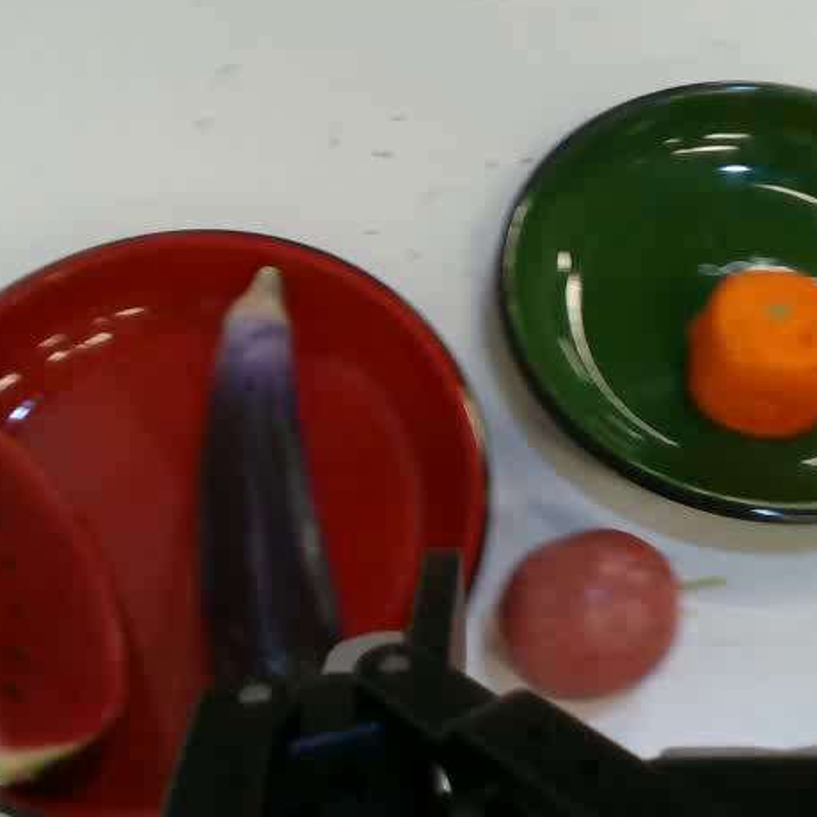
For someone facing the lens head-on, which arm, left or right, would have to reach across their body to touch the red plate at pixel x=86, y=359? Left.
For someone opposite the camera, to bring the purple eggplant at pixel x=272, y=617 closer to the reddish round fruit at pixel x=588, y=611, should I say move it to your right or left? Left.
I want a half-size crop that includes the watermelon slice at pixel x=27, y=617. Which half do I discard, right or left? Right.
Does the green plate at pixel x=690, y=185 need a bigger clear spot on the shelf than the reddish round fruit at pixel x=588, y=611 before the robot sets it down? Yes.
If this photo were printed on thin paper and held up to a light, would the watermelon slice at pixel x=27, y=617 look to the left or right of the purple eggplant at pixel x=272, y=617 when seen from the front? Left.
